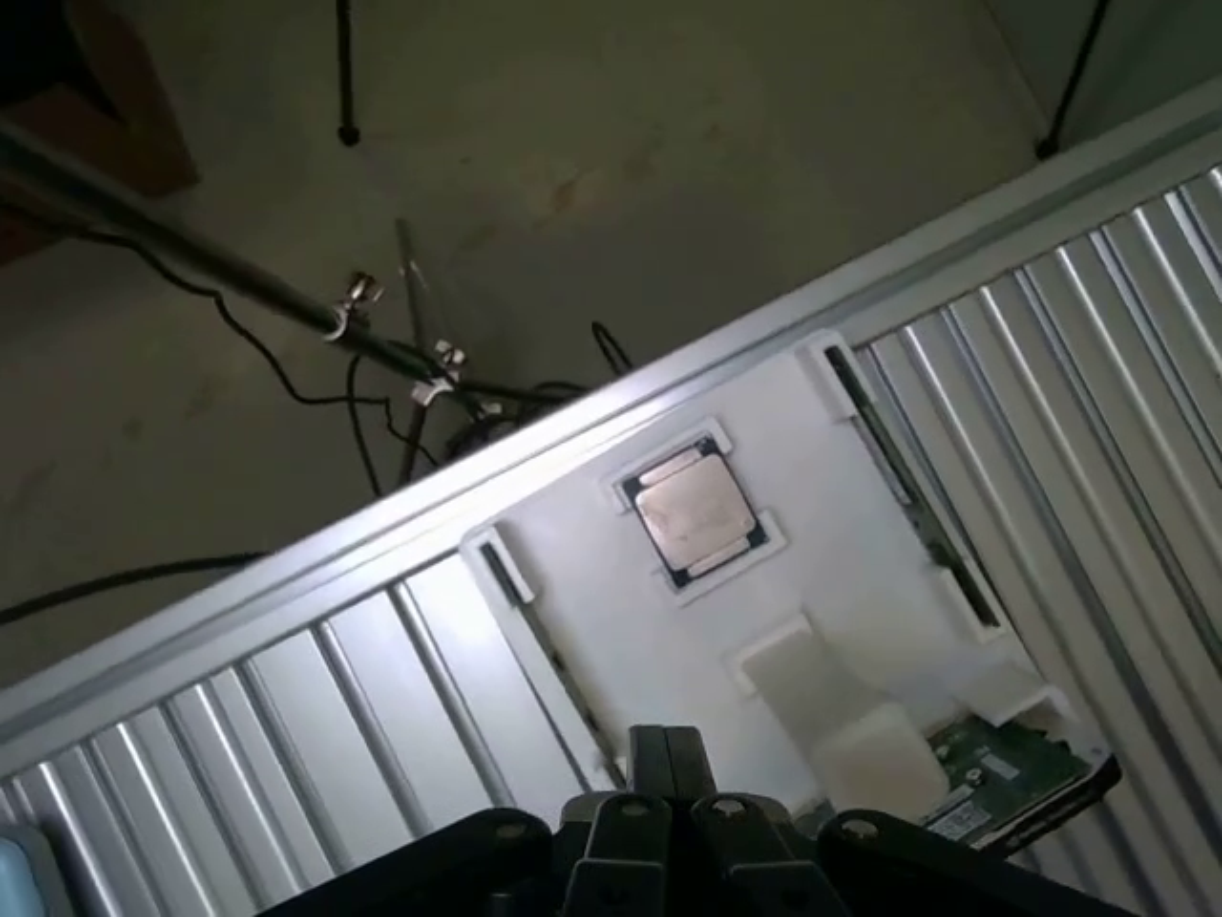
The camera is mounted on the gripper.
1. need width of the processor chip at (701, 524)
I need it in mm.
43 millimeters wide.
